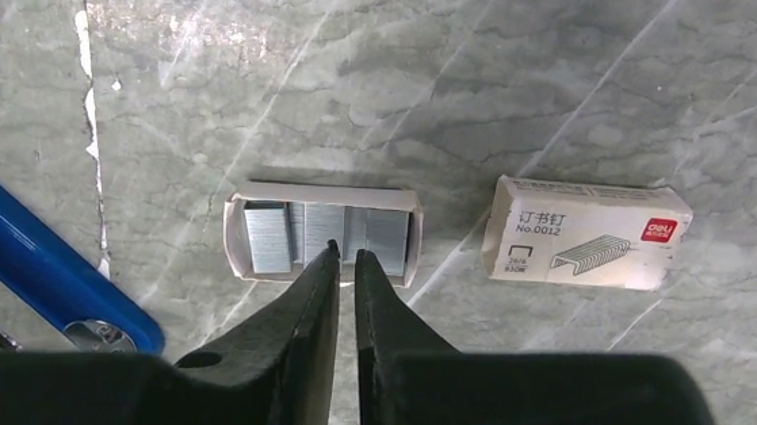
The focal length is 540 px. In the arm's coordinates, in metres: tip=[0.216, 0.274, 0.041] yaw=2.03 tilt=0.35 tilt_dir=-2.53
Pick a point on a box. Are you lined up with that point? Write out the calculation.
Box: pixel (566, 233)
Where the gripper would land: (351, 222)
Gap right in the picture ≈ 0.064 m
Gap up in the picture ≈ 0.002 m
Picture right, in the arm's axes = (cos(yaw), sin(yaw)) = (cos(2.03), sin(2.03)) = (-0.443, 0.896)
Picture up, in the arm's axes = (-sin(yaw), cos(yaw)) = (-0.896, -0.443)
Move = gap right × picture right + gap up × picture up = 0.064 × (-0.443, 0.896) + 0.002 × (-0.896, -0.443) = (-0.030, 0.056) m
Target = tip + move = (0.216, 0.274) + (-0.030, 0.056) = (0.186, 0.330) m
Length of the move = √((-0.030)² + 0.056²) = 0.064 m
Lined up (within 0.02 m)? 0.064 ≥ 0.02, so no
